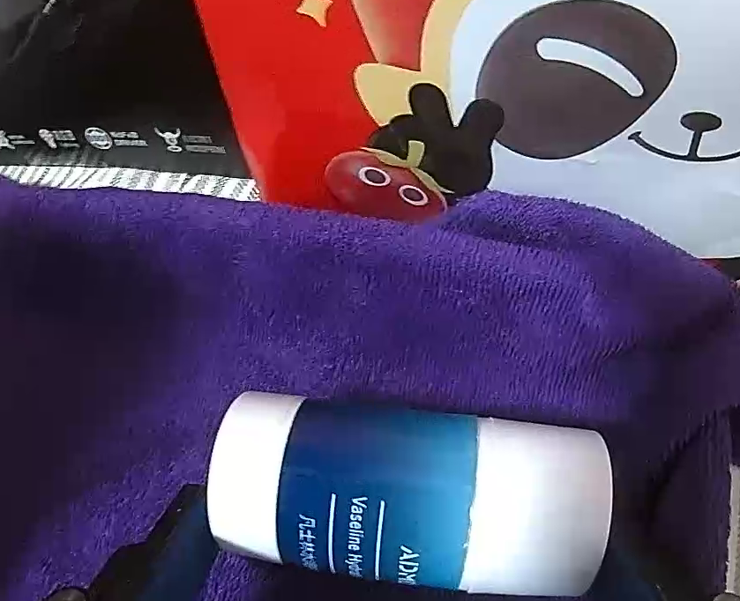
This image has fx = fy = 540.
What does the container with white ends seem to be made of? It seems to be made of plastic.
Of the two, the red panda bag at (609, 16) and the towel at (301, 315), which is closest to the camera? The red panda bag.
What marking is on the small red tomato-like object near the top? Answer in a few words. two round white-ringed eyes
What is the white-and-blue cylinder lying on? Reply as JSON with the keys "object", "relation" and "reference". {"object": "white-and-blue cylinder", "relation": "on", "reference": "purple cloth"}
